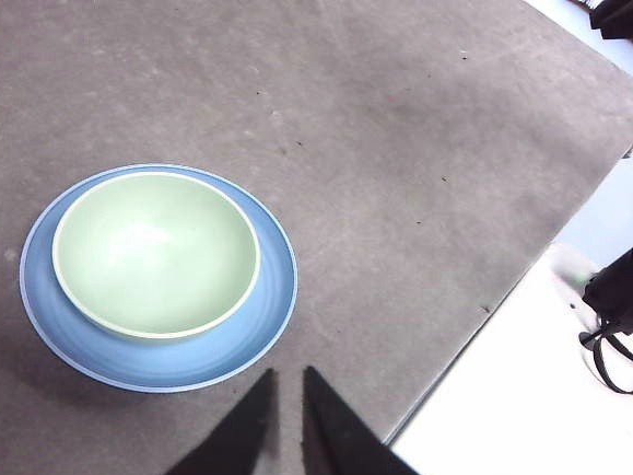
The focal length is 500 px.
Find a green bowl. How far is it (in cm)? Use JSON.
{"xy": [157, 256], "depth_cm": 40.1}
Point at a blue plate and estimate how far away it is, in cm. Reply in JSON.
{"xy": [197, 361], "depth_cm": 36.1}
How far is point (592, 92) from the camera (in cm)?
75.1
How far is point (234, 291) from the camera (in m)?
0.377
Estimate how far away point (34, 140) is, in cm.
43.7
